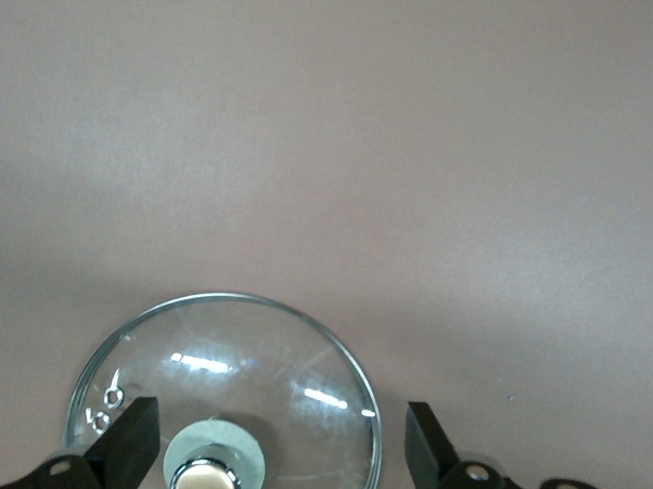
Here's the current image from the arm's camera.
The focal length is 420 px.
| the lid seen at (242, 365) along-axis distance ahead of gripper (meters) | 0.154 |
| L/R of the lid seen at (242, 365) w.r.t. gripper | left |
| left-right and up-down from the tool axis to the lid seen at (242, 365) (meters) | left by 0.041 / down by 0.028 |
